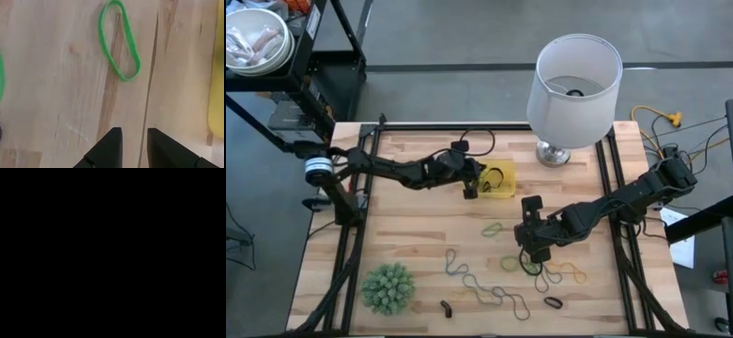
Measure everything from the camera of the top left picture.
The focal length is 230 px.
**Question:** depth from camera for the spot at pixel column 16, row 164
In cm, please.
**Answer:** Approx. 17.7 centimeters

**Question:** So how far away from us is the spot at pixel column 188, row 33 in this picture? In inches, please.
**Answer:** Approx. 10.0 inches

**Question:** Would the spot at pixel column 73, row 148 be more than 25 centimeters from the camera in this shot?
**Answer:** No

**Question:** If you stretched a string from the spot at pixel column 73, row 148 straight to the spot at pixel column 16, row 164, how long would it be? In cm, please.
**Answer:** Approx. 4.5 centimeters

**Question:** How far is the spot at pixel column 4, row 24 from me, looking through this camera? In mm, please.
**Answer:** Approx. 189 millimeters

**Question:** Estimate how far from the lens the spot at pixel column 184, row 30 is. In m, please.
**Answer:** Approx. 0.252 meters

